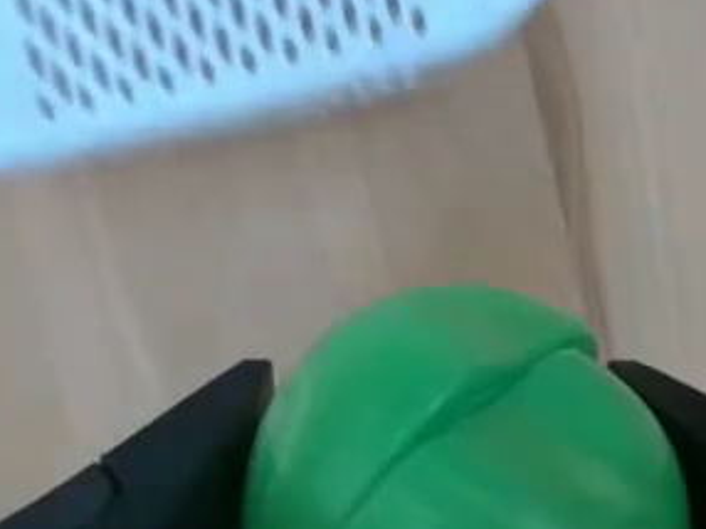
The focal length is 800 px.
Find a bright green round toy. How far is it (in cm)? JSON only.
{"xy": [465, 507], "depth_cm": 6.6}
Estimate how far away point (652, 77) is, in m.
0.195
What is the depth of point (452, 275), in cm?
20.2
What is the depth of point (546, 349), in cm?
7.8
